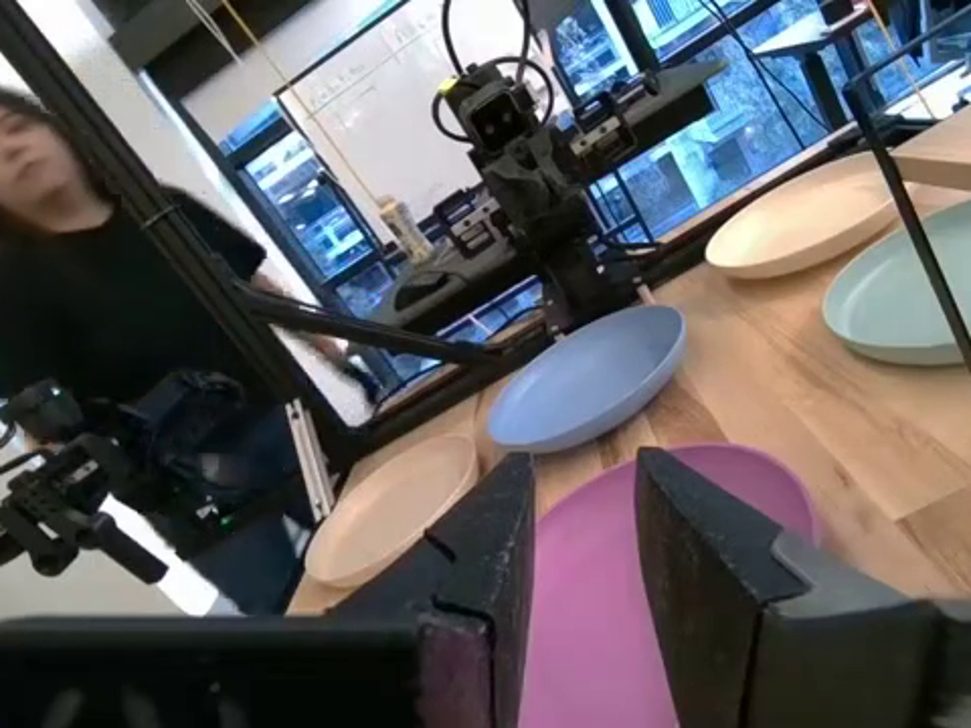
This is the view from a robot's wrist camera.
Gripper direction (vertical, image) to get away from the purple plate at column 593, row 680: up.
Decreasing the gripper's distance from the purple plate at column 593, row 680 requires a lateral move to the right.
